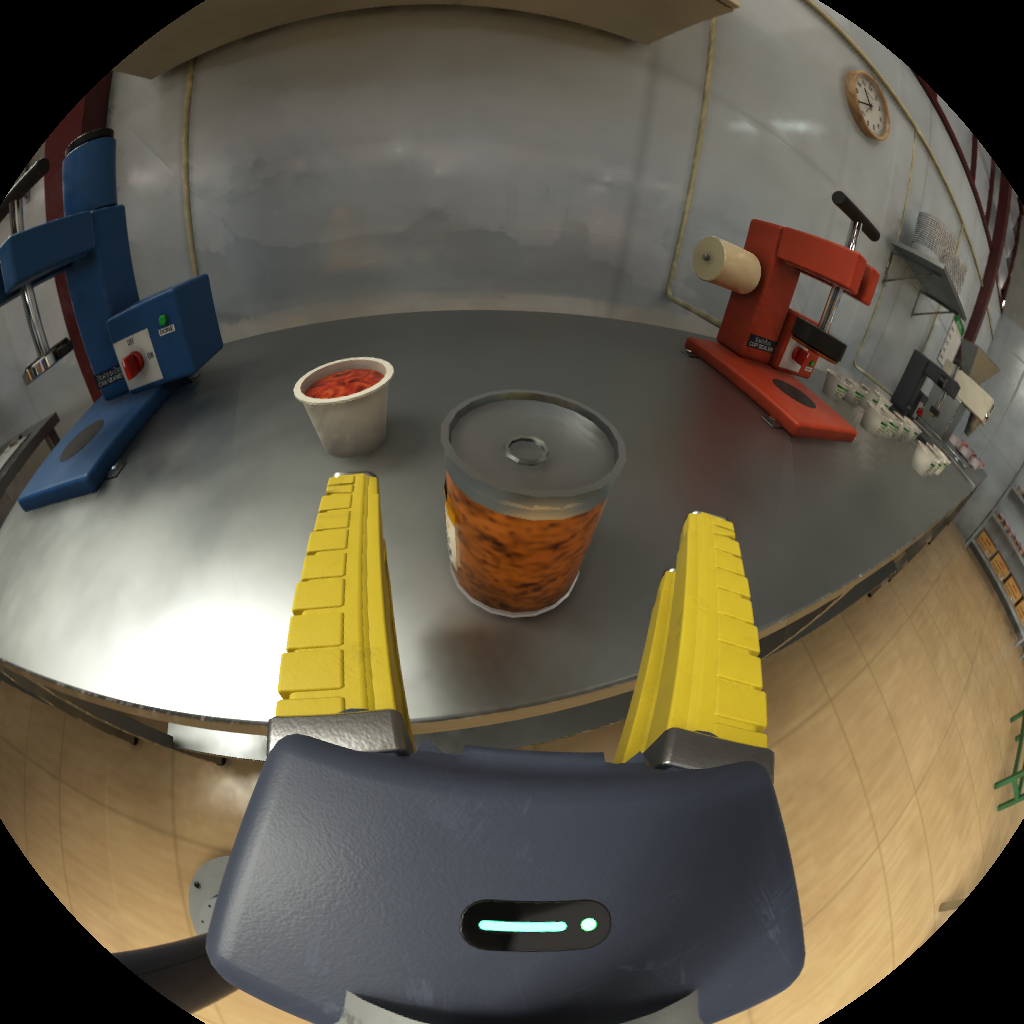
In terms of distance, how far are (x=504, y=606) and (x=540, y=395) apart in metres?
0.117

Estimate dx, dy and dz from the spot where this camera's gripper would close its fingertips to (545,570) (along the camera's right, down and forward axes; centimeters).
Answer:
(0.8, 1.9, 2.2)

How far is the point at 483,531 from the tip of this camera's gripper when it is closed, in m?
0.022

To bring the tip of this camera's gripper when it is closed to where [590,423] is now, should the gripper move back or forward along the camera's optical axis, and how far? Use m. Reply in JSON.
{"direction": "forward", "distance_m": 0.031}

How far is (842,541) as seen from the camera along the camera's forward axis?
27.7 centimetres

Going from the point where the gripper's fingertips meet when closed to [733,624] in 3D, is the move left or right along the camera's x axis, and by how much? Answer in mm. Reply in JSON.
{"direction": "right", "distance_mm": 50}

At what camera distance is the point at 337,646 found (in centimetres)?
6.4

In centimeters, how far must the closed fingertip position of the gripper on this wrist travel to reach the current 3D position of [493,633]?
7.9

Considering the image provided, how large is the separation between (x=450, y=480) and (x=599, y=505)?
0.218 feet

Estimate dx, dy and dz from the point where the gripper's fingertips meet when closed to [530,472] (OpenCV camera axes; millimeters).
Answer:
(0, -25, -1)

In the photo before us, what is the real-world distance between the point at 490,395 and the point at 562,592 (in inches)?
4.54

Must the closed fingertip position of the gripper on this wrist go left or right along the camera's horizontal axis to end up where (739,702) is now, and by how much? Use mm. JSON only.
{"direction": "right", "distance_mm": 40}

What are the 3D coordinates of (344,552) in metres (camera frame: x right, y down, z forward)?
(-0.045, 0.011, 0.090)

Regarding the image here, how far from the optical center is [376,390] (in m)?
0.252

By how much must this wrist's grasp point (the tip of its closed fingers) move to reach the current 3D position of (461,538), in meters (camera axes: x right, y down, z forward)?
(-0.032, 0.004, 0.026)

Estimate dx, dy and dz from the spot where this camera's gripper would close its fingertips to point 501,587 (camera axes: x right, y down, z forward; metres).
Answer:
(-0.013, 0.029, 0.034)

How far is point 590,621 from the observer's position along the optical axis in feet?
0.674

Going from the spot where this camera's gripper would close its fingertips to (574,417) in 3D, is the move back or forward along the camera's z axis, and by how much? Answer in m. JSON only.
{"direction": "forward", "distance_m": 0.033}

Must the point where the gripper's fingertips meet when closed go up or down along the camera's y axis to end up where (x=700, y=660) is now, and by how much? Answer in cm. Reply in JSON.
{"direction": "down", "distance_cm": 2.5}

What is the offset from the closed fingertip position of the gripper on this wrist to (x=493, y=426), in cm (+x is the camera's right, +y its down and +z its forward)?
(-1.6, -4.9, 2.0)
